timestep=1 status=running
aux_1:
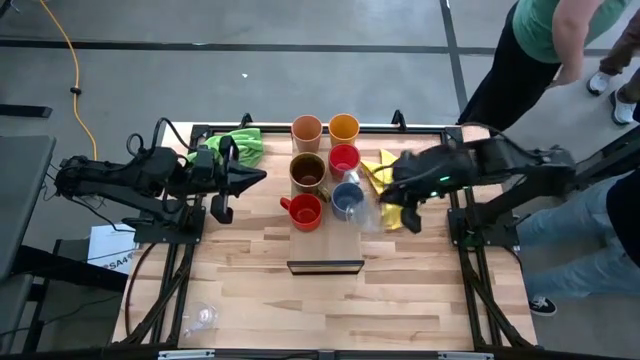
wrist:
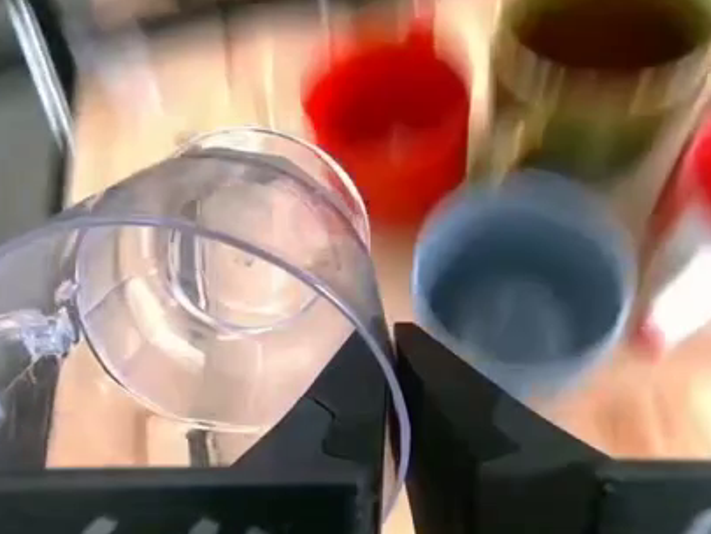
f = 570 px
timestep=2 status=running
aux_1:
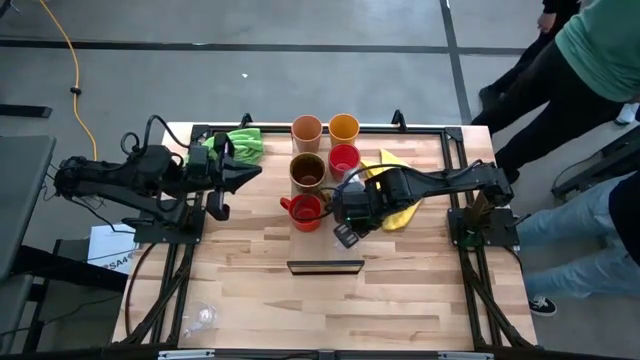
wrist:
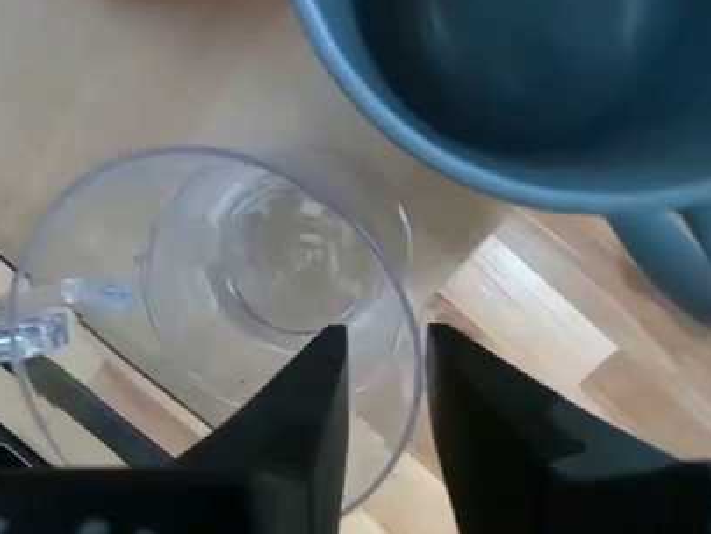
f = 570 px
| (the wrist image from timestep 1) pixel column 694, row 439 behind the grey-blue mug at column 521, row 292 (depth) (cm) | 10.8 |
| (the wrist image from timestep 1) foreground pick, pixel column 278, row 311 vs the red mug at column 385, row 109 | pixel column 278, row 311 |
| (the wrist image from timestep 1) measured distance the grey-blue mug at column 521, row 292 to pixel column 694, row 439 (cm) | 21.6 |
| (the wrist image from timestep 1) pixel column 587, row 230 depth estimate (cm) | 24.5 |
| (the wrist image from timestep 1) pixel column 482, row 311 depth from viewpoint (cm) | 30.5 |
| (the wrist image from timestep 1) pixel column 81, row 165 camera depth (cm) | 60.1 |
